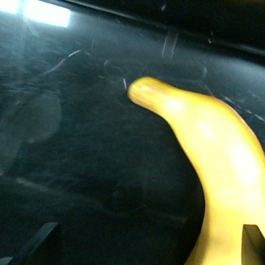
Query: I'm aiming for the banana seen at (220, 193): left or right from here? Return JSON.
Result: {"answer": "right"}
